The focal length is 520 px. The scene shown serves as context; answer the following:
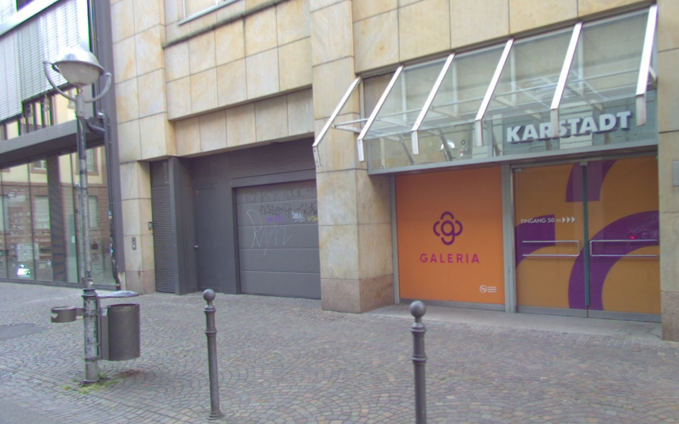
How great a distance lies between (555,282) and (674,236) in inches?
66.3

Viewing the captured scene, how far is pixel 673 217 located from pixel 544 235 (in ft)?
5.61

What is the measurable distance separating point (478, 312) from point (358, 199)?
264 cm

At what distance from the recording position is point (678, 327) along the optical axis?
5620 mm

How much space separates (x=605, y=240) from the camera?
7.07 m

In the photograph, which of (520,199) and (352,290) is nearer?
(520,199)

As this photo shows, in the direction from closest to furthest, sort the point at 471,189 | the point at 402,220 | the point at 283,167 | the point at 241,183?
the point at 471,189 → the point at 402,220 → the point at 283,167 → the point at 241,183

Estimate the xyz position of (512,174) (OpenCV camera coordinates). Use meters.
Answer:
(2.65, -0.56, 7.83)

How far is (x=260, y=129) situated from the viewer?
402 inches

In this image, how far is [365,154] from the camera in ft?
28.5

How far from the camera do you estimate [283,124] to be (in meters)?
9.87

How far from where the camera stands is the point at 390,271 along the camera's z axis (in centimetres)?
914

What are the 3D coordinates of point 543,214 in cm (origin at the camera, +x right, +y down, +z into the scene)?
(306, 3, 761)

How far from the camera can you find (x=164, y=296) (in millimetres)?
12217

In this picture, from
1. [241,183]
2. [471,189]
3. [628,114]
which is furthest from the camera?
[241,183]

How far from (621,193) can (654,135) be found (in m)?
1.03

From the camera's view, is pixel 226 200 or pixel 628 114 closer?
pixel 628 114

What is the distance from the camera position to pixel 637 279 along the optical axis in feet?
22.5

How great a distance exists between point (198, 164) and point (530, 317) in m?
8.08

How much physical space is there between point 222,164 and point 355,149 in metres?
4.12

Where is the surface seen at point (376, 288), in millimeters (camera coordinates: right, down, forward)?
(642, 1287, 8826)

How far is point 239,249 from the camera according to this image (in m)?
11.5

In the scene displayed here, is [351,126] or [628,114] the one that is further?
[351,126]
